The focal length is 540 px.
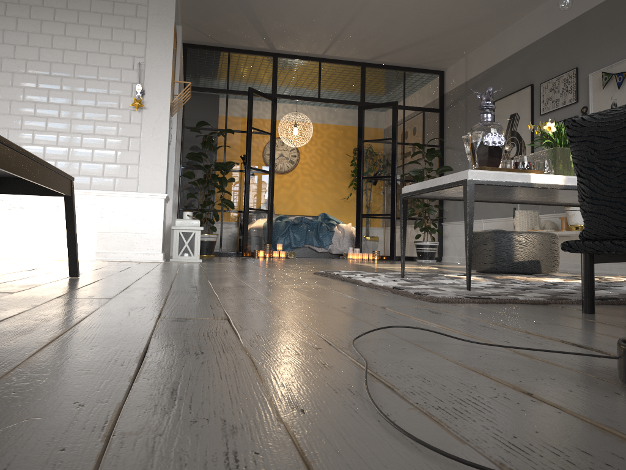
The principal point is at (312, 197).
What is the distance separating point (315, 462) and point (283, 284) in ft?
6.64

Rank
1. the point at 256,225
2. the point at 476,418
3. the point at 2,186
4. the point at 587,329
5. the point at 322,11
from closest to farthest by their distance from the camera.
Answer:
the point at 476,418 → the point at 587,329 → the point at 2,186 → the point at 322,11 → the point at 256,225

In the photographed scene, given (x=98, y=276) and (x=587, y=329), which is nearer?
(x=587, y=329)

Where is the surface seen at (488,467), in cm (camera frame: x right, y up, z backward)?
(14, -22, -44)

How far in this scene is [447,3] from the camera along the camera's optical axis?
6.23 m

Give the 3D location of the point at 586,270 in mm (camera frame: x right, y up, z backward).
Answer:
(809, -215, -1599)

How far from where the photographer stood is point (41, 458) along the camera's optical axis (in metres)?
0.43

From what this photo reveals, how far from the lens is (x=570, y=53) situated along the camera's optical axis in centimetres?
568

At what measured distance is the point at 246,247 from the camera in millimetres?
7224

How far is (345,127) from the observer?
10928 millimetres

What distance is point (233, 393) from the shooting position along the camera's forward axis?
2.02 feet

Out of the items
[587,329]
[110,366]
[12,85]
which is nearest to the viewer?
[110,366]

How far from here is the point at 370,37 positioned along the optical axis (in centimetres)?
727

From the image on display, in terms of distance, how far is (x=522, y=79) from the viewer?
649cm

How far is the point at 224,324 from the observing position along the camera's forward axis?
119 cm

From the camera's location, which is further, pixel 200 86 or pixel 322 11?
pixel 200 86

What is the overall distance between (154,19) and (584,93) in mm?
4233

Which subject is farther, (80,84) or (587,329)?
(80,84)

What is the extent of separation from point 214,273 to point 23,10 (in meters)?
3.11

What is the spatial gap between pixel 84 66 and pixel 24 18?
0.62 m

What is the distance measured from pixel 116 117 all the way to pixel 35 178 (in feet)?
9.87

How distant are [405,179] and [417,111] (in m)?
1.09

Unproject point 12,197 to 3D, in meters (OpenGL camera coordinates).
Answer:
(-2.49, 0.00, -4.48)
